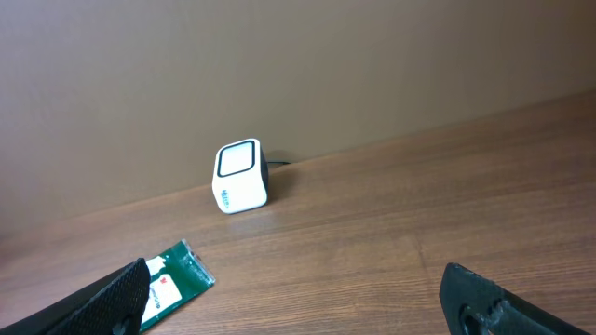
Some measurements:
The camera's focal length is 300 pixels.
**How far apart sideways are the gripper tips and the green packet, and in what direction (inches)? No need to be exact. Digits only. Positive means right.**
-6

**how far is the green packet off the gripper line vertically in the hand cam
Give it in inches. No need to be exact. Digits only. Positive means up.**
-9

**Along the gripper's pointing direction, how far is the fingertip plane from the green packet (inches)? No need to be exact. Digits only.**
9

